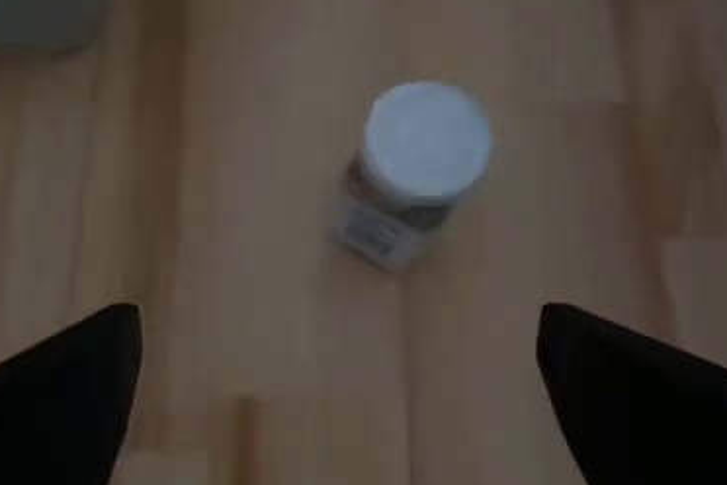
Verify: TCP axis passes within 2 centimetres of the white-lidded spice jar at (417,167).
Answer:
no
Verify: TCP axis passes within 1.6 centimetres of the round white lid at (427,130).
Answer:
no
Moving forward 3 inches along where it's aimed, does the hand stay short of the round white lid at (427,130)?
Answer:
yes
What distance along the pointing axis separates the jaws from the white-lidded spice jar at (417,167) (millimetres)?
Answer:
around 118 millimetres
